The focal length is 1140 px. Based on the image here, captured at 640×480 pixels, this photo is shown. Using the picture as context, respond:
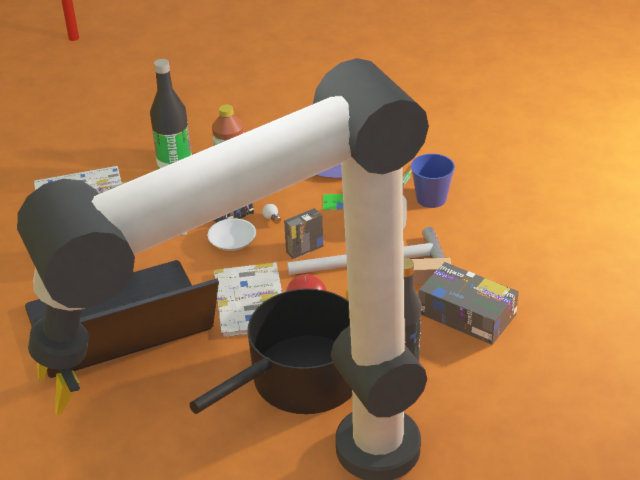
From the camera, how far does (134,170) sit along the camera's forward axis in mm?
2534

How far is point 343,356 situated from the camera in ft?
5.752

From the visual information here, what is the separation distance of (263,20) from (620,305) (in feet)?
4.480

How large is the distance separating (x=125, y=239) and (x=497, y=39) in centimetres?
185.2

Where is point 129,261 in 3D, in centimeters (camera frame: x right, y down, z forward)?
(-22.1, 2.5, 131.6)

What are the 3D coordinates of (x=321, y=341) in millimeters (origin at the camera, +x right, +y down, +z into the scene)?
(3, 187, 2088)

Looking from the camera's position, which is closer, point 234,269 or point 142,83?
point 234,269

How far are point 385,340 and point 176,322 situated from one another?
1.662 ft

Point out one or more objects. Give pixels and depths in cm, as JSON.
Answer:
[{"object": "bowl", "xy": [231, 234], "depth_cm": 234.0}, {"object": "laptop", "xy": [144, 315], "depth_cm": 195.8}]

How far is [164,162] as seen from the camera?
7.934 ft

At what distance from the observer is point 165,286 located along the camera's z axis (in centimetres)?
220.7

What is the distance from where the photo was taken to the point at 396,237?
1563 millimetres

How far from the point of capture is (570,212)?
237.1cm

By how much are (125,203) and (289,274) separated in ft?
3.048

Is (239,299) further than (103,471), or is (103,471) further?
(239,299)

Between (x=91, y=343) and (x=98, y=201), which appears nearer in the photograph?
(x=98, y=201)

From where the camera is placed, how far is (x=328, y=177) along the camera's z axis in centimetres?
249.2

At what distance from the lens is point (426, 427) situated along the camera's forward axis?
6.314 ft
